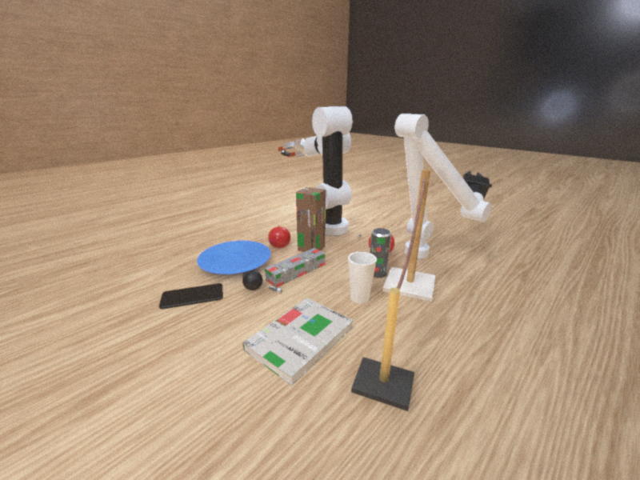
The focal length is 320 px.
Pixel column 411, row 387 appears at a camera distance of 0.54 meters.
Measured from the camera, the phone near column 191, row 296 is 0.79 meters away.
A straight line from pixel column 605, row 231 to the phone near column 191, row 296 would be 1.47 meters long.
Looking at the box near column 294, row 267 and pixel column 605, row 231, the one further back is pixel column 605, row 231.
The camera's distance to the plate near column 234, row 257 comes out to 0.99 meters.
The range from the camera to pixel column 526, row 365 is 0.60 meters.
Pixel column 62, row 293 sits 0.81 meters from the camera.
